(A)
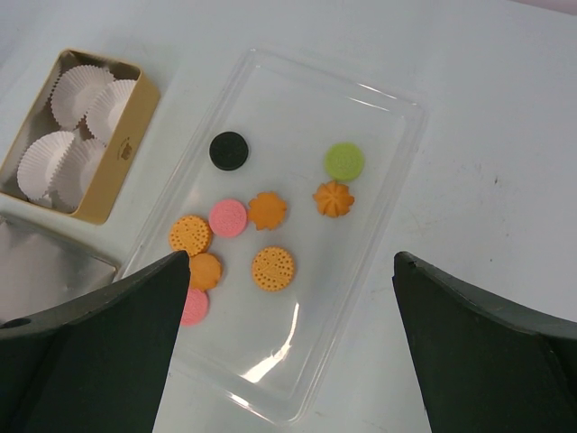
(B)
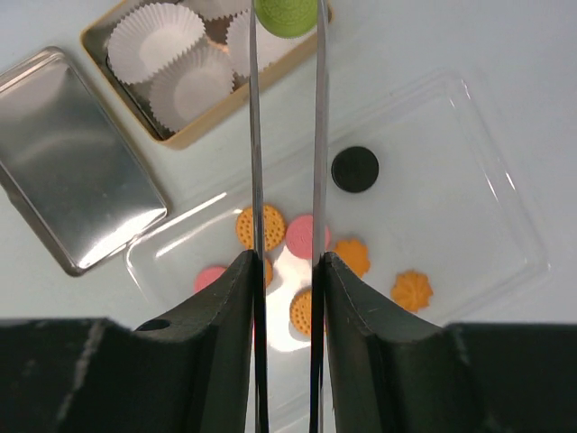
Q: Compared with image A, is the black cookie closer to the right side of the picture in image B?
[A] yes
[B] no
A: A
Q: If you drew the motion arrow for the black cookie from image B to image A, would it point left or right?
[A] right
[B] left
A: B
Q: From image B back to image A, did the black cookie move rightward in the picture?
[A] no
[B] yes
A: A
